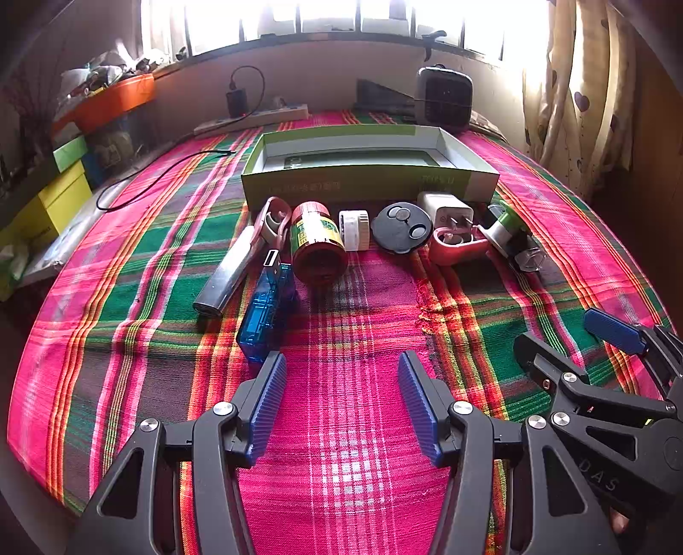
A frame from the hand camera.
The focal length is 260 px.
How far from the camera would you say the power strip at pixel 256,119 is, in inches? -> It's 18in away.
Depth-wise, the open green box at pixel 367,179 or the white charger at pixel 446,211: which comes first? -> The white charger is nearer the lens.
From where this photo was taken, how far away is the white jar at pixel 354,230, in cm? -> It's about 16cm away.
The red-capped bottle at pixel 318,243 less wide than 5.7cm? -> yes
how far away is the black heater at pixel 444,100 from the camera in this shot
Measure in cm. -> I'd say 38cm.
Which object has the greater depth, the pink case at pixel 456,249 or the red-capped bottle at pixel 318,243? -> The pink case lies farther out.
